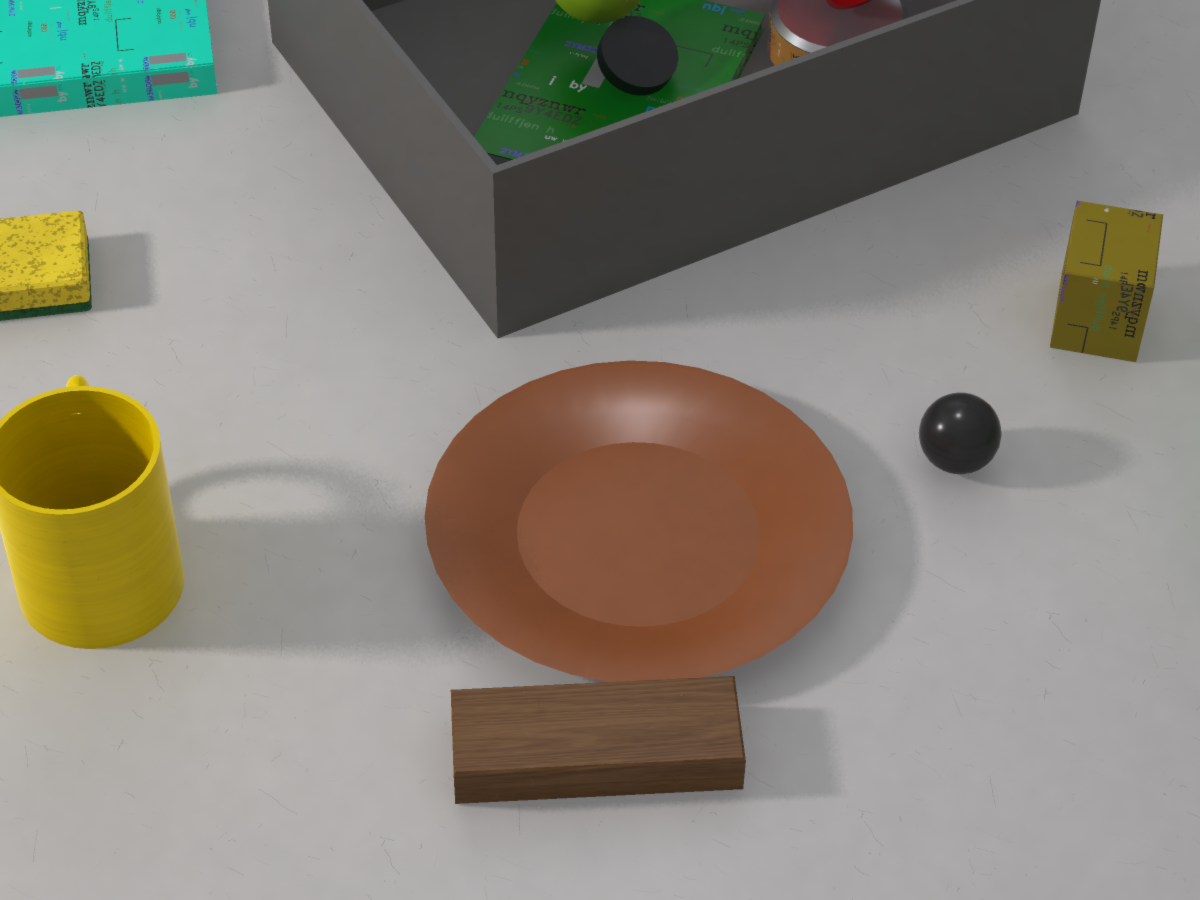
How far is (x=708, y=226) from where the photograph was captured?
1386mm

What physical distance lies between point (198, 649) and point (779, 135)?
17.05 inches

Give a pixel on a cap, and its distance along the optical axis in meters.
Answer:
(637, 55), 1.474 meters

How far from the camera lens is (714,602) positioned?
1.227 m

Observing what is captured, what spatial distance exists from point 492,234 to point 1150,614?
1.292 ft

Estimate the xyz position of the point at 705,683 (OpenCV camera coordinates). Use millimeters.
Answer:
(50, 111, 1166)

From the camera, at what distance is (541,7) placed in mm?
1556

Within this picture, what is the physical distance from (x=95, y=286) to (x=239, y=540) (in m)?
0.212

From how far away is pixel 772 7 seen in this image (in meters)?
1.506

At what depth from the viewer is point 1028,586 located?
1241 mm

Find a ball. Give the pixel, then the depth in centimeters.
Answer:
[960, 433], 126.2 centimeters

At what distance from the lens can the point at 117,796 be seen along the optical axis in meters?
1.149

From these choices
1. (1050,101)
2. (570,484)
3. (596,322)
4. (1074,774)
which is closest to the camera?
(1074,774)

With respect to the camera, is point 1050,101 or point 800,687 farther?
point 1050,101

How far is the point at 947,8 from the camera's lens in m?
1.368

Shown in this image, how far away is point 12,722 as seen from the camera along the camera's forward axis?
1.177 meters

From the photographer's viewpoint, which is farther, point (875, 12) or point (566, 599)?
point (875, 12)

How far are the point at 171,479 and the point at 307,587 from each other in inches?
4.16

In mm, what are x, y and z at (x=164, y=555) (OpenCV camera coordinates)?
(-212, 51, 1196)
